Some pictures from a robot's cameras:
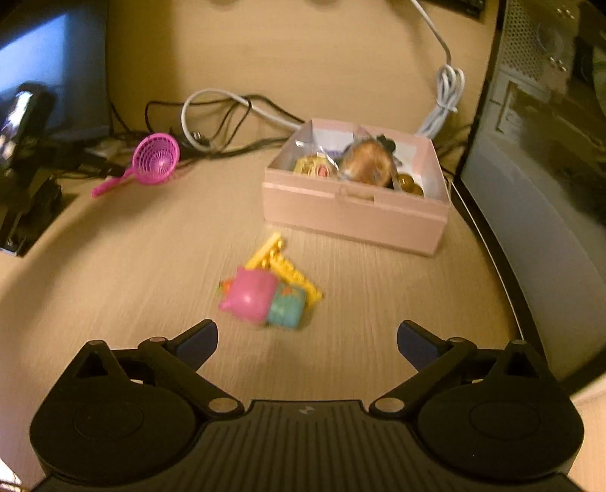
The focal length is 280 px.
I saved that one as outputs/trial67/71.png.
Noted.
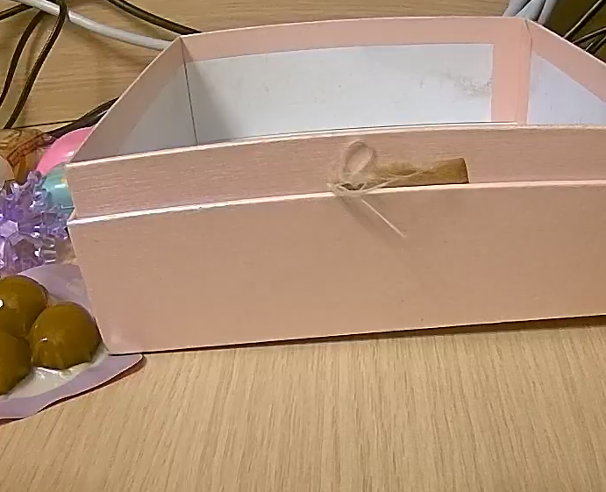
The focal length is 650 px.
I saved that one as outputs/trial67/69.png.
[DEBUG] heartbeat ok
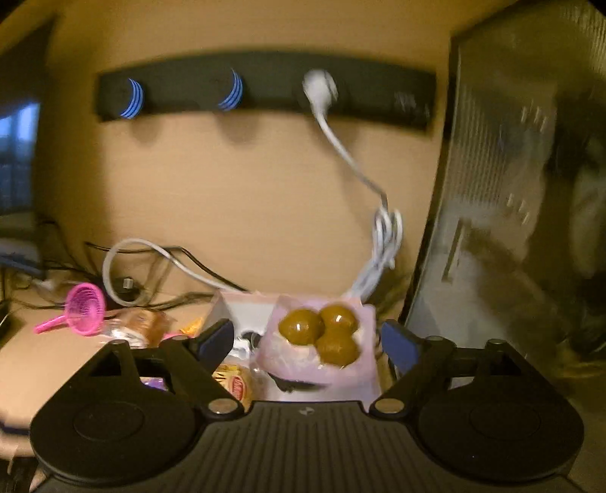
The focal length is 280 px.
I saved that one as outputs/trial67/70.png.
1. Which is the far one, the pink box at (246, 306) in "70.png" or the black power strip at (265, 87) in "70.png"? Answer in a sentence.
Depth comparison of the pink box at (246, 306) in "70.png" and the black power strip at (265, 87) in "70.png": the farther is the pink box.
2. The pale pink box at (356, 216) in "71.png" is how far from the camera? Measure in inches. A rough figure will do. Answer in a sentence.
The range from the camera to the pale pink box at (356, 216) in "71.png" is 12 inches.
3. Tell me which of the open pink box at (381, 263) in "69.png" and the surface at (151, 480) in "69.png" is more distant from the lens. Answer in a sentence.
Of the two, the open pink box at (381, 263) in "69.png" and the surface at (151, 480) in "69.png", the farther is the open pink box at (381, 263) in "69.png".
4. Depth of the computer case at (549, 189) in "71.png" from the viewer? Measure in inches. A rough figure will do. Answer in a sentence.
From where the picture was taken, the computer case at (549, 189) in "71.png" is about 7 inches away.
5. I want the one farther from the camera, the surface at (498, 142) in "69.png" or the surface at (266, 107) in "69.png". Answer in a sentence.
Depth comparison of the surface at (498, 142) in "69.png" and the surface at (266, 107) in "69.png": the farther is the surface at (266, 107) in "69.png".
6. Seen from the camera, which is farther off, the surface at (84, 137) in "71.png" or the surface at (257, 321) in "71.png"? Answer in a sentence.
Measured from the camera, the farther of the surface at (84, 137) in "71.png" and the surface at (257, 321) in "71.png" is the surface at (84, 137) in "71.png".
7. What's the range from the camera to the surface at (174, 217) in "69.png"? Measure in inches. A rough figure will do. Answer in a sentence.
From the look of it, the surface at (174, 217) in "69.png" is 8 inches from the camera.
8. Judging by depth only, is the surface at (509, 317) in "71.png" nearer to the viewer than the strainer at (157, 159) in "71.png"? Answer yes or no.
Yes
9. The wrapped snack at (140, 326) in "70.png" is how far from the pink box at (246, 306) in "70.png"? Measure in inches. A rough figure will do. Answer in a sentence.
The pink box at (246, 306) in "70.png" and the wrapped snack at (140, 326) in "70.png" are 7 inches apart.
